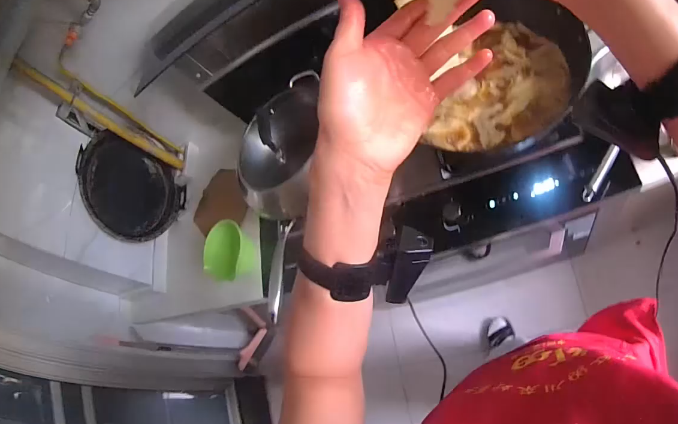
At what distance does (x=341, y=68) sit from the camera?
9.21 inches

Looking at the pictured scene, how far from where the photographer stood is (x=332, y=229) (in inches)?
10.68

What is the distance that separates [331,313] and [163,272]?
1.02m

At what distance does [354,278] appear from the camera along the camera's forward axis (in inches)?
11.35

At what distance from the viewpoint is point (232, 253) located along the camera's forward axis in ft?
2.91

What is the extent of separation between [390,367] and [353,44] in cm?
139.6

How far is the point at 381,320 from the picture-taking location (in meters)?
1.51

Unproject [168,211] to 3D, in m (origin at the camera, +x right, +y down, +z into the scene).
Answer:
(-0.594, 0.008, 1.177)

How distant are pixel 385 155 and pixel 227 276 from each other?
0.73m

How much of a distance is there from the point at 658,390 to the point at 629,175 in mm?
546

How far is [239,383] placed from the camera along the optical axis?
1916mm

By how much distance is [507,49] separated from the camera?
642 mm

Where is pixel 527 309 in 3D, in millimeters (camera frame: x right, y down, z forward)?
(710, 397, 1272)

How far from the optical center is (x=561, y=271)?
118.7 cm

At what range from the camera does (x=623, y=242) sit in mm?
1038

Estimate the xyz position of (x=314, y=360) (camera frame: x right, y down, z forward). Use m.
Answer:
(-0.028, 0.133, 0.317)
